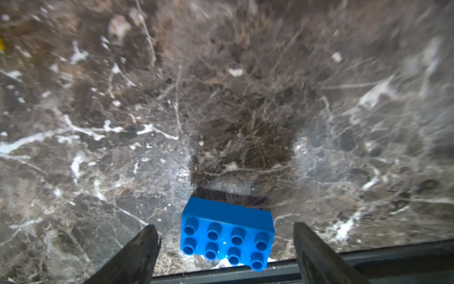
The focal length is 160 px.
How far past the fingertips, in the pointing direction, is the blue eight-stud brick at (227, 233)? approximately 0.008 m
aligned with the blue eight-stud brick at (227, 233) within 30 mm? yes
